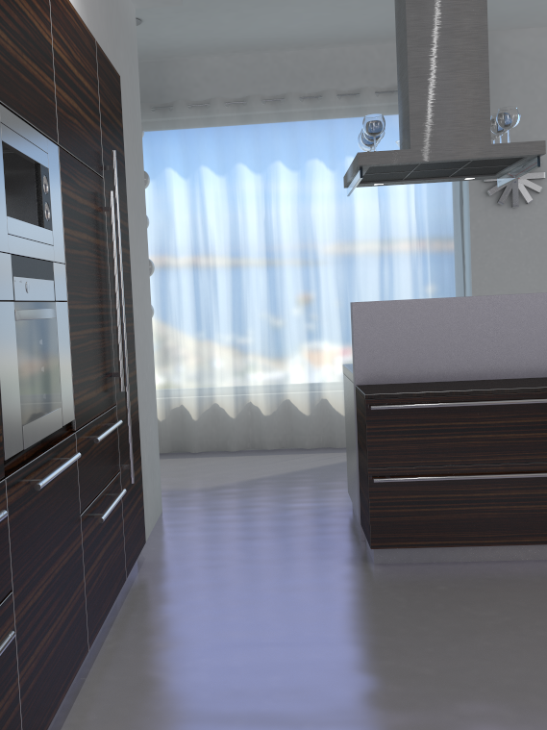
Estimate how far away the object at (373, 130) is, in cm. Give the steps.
Edges: (377, 113), (368, 151)
True span: about 21.5 cm
Span in pixels = sqrt((377 - 368)^2 + (151 - 113)^2) = 39 px
Focal length: about 850 px
Distance = focal length * true span / span in pixels = 850 * 21.5 / 39 = 468.6 cm
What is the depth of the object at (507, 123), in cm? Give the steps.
Edges: (509, 107), (509, 143)
True span: about 19.6 cm
Span in pixels = 143 - 107 = 36 px
Distance = focal length * true span / span in pixels = 850 * 19.6 / 36 = 462.8 cm
